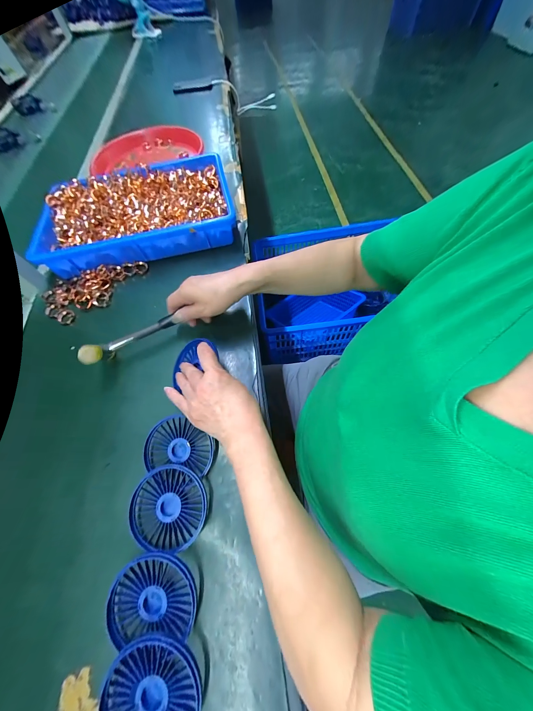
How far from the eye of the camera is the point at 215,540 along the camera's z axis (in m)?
0.261

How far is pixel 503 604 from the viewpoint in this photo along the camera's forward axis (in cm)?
12.1

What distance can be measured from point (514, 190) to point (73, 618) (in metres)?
0.544

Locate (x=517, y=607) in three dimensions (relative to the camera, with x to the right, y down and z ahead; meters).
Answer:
(0.125, 0.126, 0.116)

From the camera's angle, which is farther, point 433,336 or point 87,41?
point 87,41

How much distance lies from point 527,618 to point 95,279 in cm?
59.9

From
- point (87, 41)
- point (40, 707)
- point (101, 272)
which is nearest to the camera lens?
point (40, 707)

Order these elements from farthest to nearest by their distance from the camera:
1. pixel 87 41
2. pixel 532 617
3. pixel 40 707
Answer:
1. pixel 87 41
2. pixel 40 707
3. pixel 532 617

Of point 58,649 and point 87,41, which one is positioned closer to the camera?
point 58,649

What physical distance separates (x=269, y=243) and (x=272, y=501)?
0.948 meters

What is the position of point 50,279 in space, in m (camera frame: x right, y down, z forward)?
(-0.428, -0.150, 0.460)

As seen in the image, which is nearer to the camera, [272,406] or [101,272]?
[101,272]

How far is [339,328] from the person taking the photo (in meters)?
0.817

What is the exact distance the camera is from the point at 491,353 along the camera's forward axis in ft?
0.500

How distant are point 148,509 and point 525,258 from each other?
40.9 centimetres

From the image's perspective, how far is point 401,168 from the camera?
172.0 centimetres

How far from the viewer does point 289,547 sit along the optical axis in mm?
198

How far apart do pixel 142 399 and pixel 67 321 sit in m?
0.211

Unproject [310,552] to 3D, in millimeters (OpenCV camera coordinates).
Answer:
(38, 171, 202)

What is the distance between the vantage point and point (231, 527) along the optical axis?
0.264 m

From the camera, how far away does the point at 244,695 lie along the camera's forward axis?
212 mm

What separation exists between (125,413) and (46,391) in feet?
0.411

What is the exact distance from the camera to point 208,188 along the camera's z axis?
0.495 m
